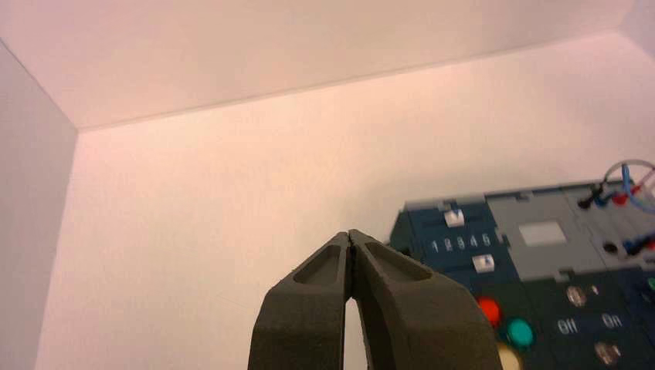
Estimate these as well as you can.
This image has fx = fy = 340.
Operator: Farther one, the surface at <529, 103> or the surface at <615, 256>?
A. the surface at <529, 103>
B. the surface at <615, 256>
Robot: A
Operator: Find the distance between the surface at <391, 27> and the camera.
A. 57.1 centimeters
B. 94.4 centimeters
Robot: A
Operator: The surface at <293, 147> — depth?
A. 260.0 centimeters
B. 120.3 centimeters
C. 561.8 centimeters
D. 55.7 centimeters
Robot: D
Operator: How far is it from the surface at <391, 27> over to the surface at <148, 121>?
A. 347.8 centimeters
B. 89.5 centimeters
C. 45.4 centimeters
D. 176.5 centimeters
Robot: C
Operator: Checking: how far is the surface at <262, 227> from my camera right now?
A. 24.3 centimeters
B. 186.6 centimeters
C. 94.6 centimeters
D. 47.9 centimeters
Robot: D
